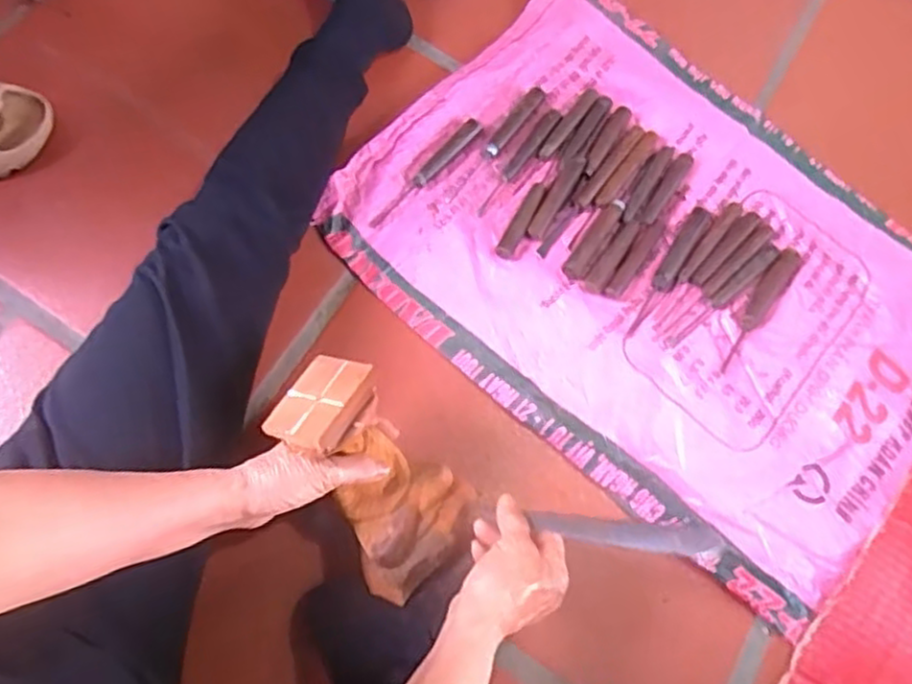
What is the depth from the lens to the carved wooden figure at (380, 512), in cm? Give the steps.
Opposite edges: (291, 385), (443, 569)
Actual span parallel to the image plane ≈ 19.7 cm
Apparent span = √((443 − 291)² + (569 − 385)²) = 239 px
Focal length ≈ 720 px
Distance = focal length × actual span / apparent span = 720 × 19.7 / 239 = 59.3 cm
